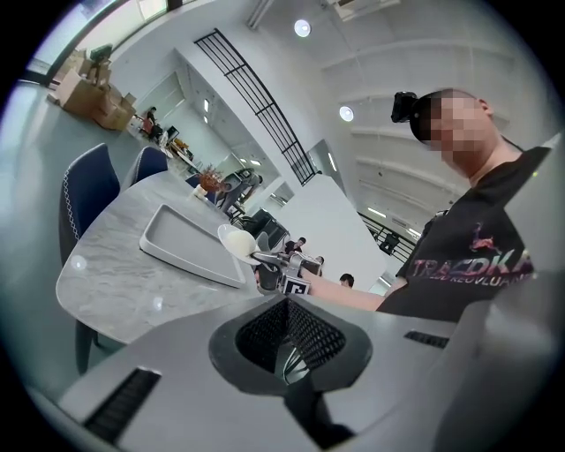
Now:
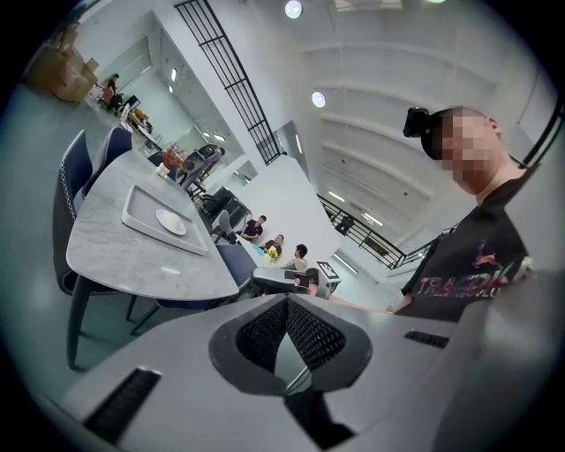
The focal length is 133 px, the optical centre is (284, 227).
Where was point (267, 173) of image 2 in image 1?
[303, 193]
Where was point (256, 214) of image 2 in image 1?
[295, 236]
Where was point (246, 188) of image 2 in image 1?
[284, 209]
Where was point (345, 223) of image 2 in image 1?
[390, 241]
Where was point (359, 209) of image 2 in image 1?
[403, 225]
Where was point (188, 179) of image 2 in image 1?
[227, 201]
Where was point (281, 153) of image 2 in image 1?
[315, 172]
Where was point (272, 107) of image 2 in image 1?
[302, 127]
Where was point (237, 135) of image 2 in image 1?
[272, 158]
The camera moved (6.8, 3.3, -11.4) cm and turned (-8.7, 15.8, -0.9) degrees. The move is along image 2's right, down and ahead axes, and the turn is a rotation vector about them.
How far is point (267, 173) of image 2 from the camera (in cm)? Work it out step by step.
Same point in image 1: (303, 193)
Lens distortion: small
Without the rotation = (303, 193) rotated by (8.7, -15.8, 0.9) degrees = (267, 170)
Shift in y = 170 - 173 = -3 px, too small to triangulate
Depth ≈ 439.4 cm
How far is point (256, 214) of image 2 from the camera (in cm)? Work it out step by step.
Same point in image 1: (295, 236)
Lens distortion: small
Without the rotation = (295, 236) rotated by (8.7, -15.8, 0.9) degrees = (258, 215)
Shift in x = 258 - 256 = 2 px, too small to triangulate
Depth ≈ 378.5 cm
